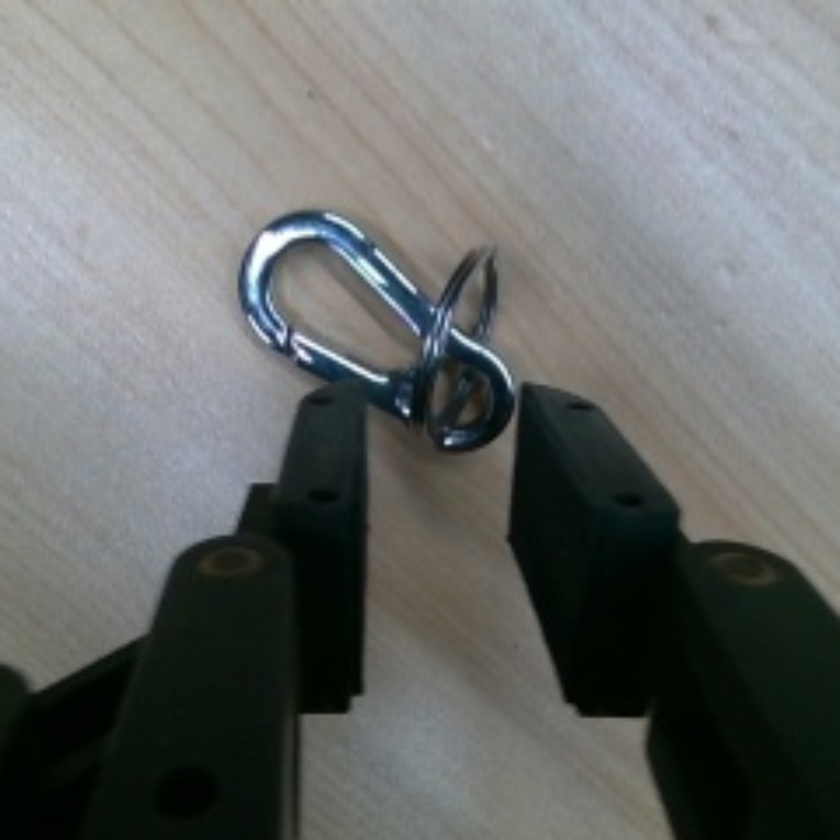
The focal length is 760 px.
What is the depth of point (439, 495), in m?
0.13
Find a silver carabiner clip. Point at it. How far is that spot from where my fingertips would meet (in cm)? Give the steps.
Where the fingertips would meet: pixel (440, 464), depth ≈ 11.2 cm
Silver carabiner clip: pixel (456, 355), depth ≈ 12.3 cm
Forward = object depth − fingertip depth = 12.3 − 11.2 = 1.1 cm
Right of the fingertips ≈ 0.4 cm
Down from the fingertips ≈ -1.7 cm
Total distance = √(forward² + right² + down²) = √(1.1² + 0.4² + (-1.7)²) = 2.1 cm
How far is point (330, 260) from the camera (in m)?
0.12
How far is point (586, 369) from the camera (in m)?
0.13
